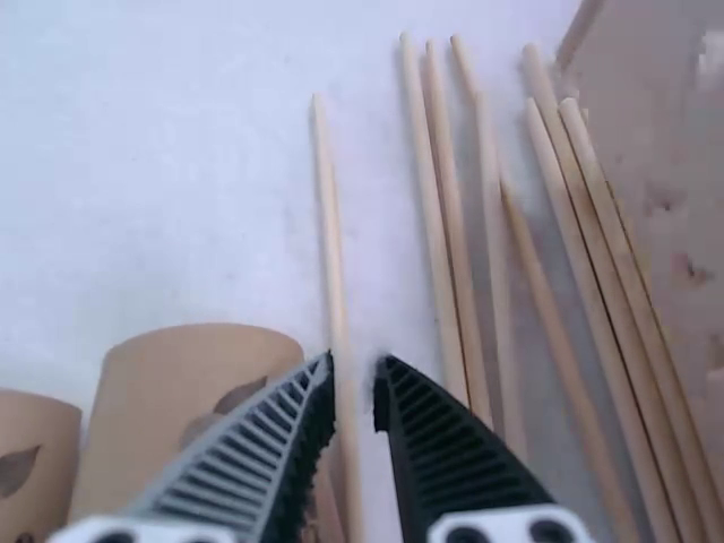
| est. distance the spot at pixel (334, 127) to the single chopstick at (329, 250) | 0.051 metres. |
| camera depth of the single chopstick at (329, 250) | 0.177 metres. |
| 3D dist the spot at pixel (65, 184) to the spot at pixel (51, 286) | 0.045 metres. |
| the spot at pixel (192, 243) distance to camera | 0.190 metres. |
